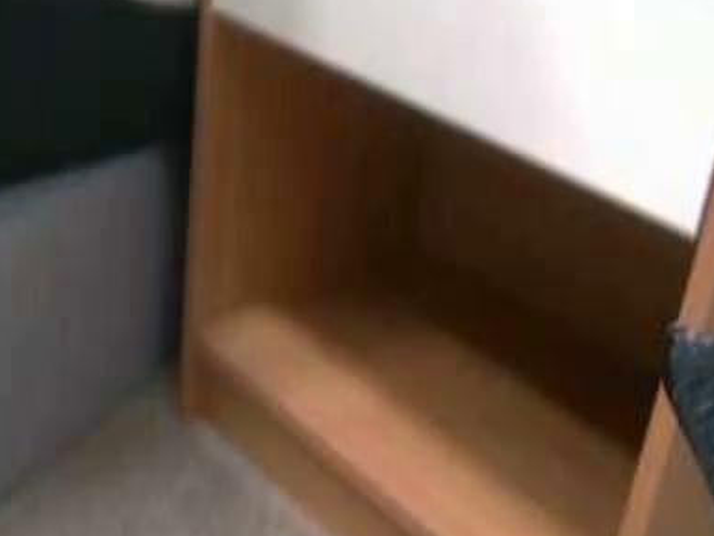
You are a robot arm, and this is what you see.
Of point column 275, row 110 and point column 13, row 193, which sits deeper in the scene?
point column 275, row 110
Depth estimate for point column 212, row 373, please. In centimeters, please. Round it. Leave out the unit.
78
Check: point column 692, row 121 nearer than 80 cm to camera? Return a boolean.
True
